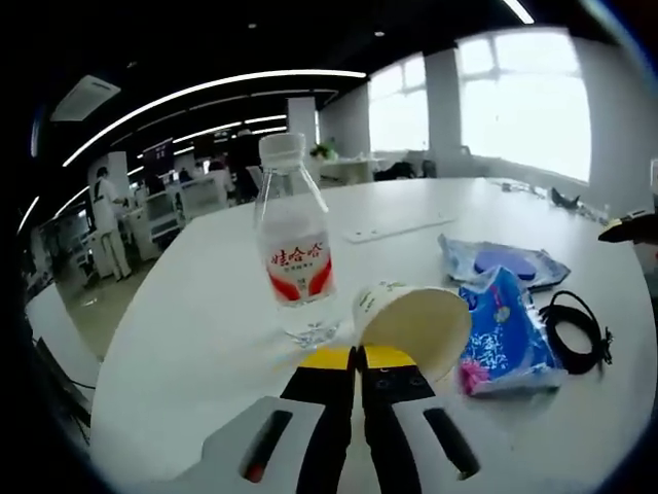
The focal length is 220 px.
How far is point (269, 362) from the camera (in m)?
0.17
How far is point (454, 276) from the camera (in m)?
0.25
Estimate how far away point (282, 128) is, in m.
4.97
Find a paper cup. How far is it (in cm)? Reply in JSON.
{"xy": [422, 321], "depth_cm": 11.5}
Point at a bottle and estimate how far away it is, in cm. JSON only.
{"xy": [291, 211], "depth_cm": 13.2}
